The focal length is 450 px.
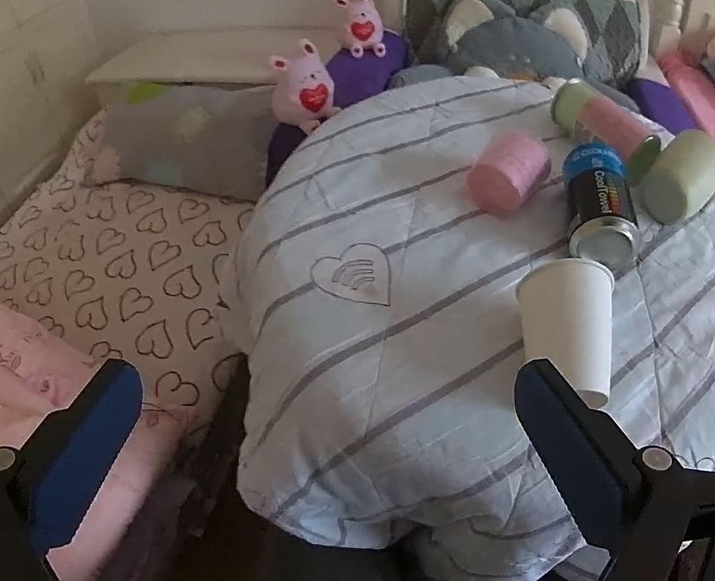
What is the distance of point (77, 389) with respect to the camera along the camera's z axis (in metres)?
0.571

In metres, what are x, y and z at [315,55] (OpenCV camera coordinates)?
(-0.070, -0.406, 0.705)

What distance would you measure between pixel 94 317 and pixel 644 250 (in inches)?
38.75

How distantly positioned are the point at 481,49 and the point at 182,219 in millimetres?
843

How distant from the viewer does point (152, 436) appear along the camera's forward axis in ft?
1.893

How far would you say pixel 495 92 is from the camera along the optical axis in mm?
555

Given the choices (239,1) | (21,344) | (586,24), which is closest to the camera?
(21,344)

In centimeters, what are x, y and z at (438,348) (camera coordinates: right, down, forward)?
(5.7, 4.2, 31.6)

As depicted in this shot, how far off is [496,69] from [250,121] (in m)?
0.616

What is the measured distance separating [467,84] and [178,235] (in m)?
0.746

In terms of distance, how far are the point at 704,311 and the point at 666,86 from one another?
3.036ft

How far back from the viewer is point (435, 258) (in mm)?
369

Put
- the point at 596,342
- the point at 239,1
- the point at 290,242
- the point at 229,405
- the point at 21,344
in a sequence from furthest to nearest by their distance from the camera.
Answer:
the point at 239,1 > the point at 229,405 > the point at 21,344 > the point at 290,242 > the point at 596,342

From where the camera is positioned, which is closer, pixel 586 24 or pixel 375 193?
pixel 375 193

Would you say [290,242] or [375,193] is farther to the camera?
[375,193]

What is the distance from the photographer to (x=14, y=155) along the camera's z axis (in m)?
1.381

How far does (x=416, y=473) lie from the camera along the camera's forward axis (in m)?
0.278

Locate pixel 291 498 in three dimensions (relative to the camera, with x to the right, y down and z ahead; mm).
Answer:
(-52, 178, 352)

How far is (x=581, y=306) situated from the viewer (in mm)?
262

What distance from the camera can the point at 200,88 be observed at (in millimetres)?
1159

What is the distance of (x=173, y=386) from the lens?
76.9 centimetres

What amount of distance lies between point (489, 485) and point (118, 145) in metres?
1.270

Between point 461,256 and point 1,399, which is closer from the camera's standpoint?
point 461,256
